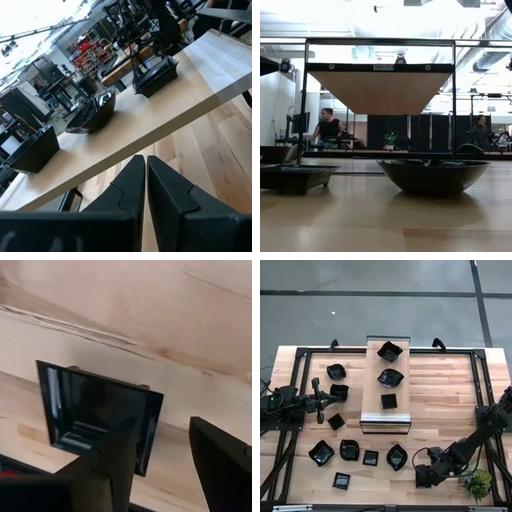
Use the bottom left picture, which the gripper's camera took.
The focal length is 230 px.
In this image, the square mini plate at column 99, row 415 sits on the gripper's left.
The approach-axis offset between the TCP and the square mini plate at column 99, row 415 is 0.020 m.
